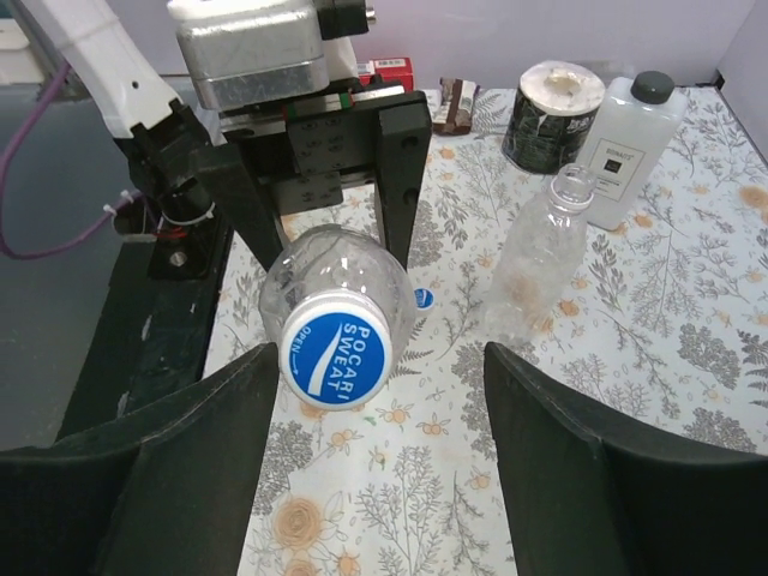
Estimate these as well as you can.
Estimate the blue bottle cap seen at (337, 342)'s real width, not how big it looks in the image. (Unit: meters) 0.03 meters.
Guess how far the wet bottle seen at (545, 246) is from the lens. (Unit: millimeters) 360 millimeters.
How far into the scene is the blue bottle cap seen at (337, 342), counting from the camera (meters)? 0.12 meters.
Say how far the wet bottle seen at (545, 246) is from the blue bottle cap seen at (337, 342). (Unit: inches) 11 inches.
